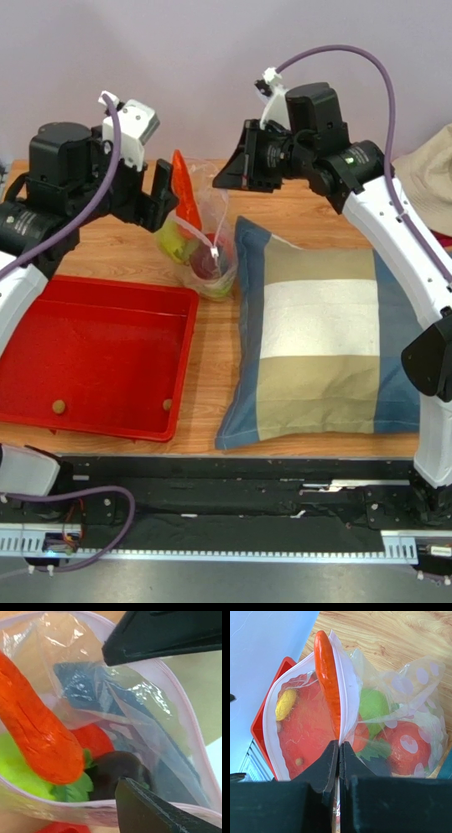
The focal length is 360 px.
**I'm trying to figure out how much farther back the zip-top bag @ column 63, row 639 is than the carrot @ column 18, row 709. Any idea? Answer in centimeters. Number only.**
3.3

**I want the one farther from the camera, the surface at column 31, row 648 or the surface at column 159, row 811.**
surface at column 31, row 648

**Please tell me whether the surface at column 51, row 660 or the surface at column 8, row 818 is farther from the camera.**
surface at column 8, row 818

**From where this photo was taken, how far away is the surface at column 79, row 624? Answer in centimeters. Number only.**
21.4

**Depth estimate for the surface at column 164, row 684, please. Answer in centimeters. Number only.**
21.2

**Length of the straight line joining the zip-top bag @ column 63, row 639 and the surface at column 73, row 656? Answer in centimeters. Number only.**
1.2

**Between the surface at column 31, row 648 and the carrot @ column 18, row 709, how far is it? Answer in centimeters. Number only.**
5.1

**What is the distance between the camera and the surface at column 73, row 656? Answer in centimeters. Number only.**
22.2

